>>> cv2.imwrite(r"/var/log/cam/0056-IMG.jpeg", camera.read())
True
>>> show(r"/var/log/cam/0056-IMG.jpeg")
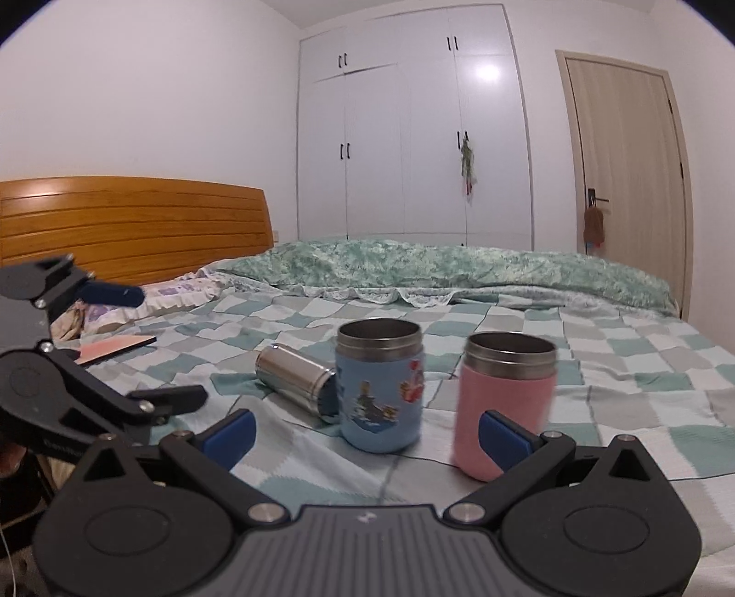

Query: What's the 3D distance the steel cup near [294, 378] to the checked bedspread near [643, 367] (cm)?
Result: 56.5 cm
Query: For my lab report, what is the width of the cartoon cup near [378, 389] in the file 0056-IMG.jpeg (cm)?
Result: 8.1 cm
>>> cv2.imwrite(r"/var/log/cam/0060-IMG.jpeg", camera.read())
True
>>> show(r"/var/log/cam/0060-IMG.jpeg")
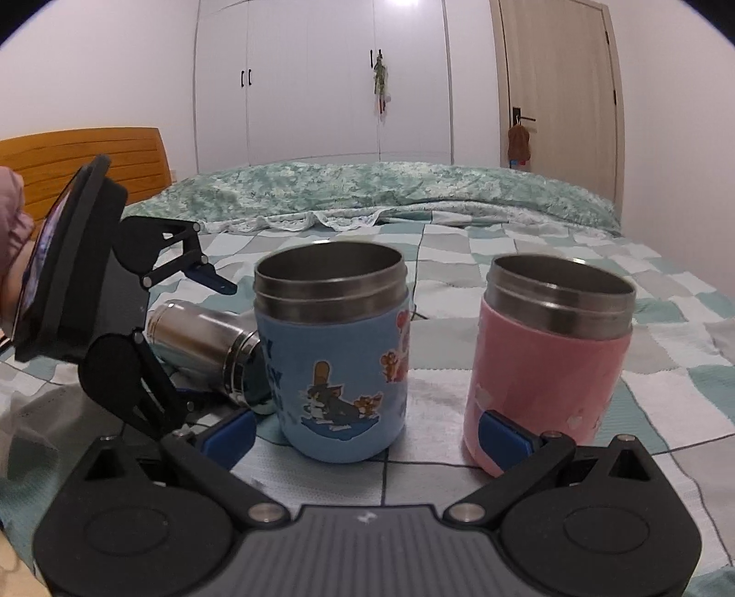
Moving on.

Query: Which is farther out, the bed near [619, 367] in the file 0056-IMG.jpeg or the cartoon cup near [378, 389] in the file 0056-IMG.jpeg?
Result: the bed
